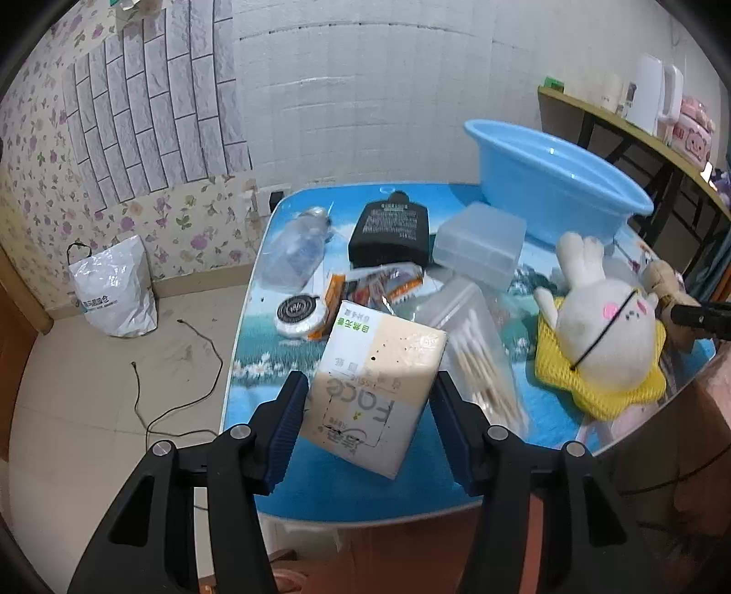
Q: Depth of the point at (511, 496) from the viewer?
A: I'd say 4.8 cm.
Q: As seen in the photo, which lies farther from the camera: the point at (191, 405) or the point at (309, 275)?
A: It would be the point at (191, 405).
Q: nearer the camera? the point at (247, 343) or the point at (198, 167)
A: Going with the point at (247, 343).
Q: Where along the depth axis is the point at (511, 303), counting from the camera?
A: Looks like 20.0 cm.
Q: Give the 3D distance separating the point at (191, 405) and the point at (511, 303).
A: About 85.6 cm, straight-line.
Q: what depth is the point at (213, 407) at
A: Estimated at 68.9 cm.
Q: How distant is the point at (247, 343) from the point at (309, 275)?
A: That's roughly 7.2 cm.
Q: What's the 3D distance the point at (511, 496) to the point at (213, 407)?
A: About 83.9 cm.
